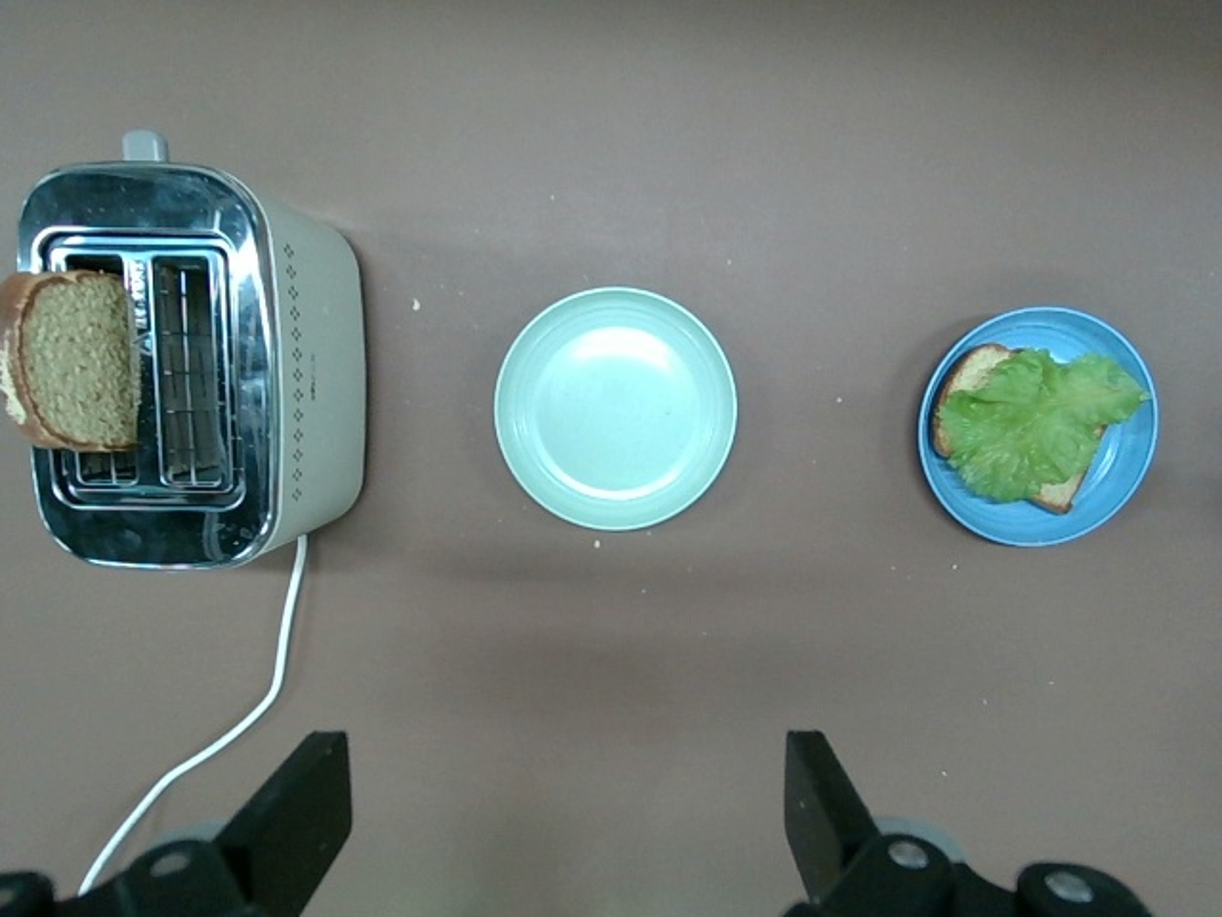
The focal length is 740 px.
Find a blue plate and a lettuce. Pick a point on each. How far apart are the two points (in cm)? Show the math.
Blue plate: pixel (1066, 333), depth ~ 61.0 cm
Lettuce: pixel (1024, 430), depth ~ 59.5 cm
Offset across the image ~ 9.3 cm
Depth offset = 61.0 - 59.5 = 1.5 cm
Total distance = sqrt(offset across the image**2 + depth offset**2) = sqrt(9.3**2 + 1.5**2) = 9.4 cm
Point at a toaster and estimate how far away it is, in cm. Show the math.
Location: (243, 287)
Edges: (181, 166), (209, 566)
Span in the image = sqrt((209 - 181)**2 + (566 - 166)**2) = 401 px
Actual span ~ 24.3 cm
Distance from the camera = focal length * actual span / span in the image = 740 * 24.3 / 401 = 44.8 cm
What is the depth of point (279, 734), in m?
0.667
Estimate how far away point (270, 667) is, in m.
0.657
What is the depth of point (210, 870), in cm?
10.2
